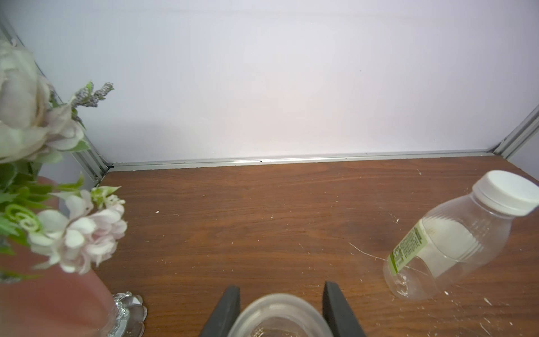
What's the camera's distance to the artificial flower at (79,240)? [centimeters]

8.6cm

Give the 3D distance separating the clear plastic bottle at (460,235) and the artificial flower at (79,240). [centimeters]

30.8cm

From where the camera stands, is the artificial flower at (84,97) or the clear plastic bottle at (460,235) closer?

the artificial flower

